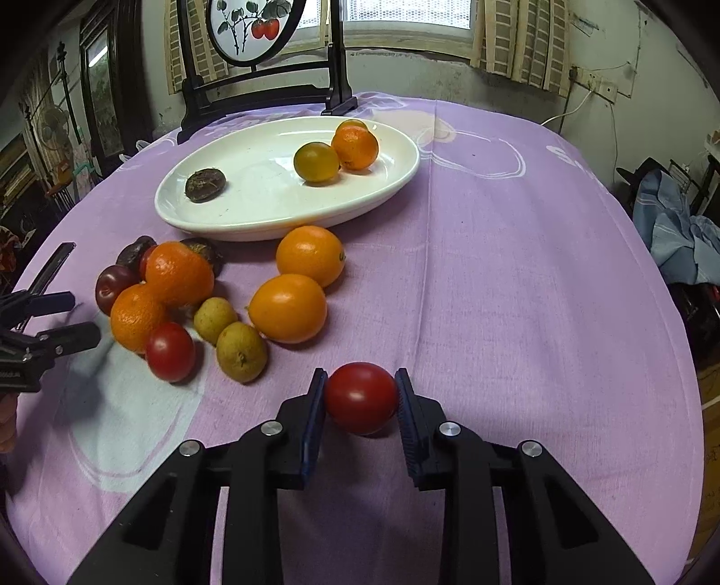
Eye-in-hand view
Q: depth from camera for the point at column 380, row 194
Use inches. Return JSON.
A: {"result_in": 6.7}
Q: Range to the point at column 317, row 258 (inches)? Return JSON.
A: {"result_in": 5.6}
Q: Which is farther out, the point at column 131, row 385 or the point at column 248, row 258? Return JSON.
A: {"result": "point at column 248, row 258"}
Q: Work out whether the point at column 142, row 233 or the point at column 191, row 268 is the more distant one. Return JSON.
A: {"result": "point at column 142, row 233"}
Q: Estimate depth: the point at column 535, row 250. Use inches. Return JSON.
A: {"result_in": 7.0}
